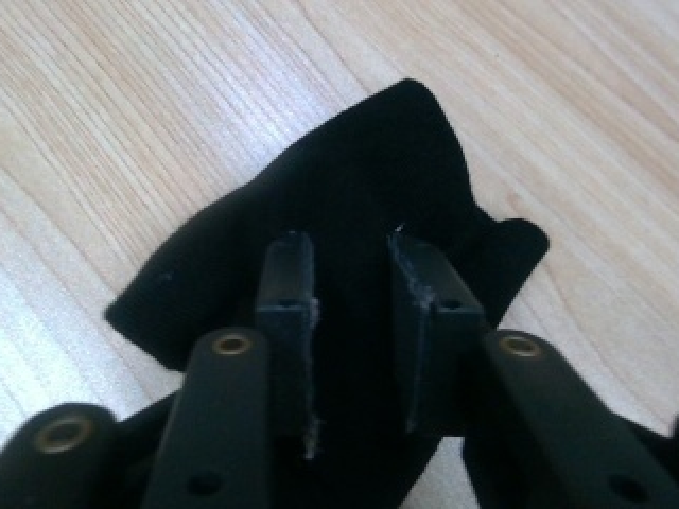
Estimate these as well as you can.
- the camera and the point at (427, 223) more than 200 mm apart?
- no
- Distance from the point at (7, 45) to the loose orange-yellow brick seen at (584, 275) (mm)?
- can't see any loose orange-yellow brick
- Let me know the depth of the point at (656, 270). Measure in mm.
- 133 mm
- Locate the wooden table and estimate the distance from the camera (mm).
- (13, 160), 115 mm
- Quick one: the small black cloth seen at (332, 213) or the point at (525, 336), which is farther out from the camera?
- the small black cloth seen at (332, 213)
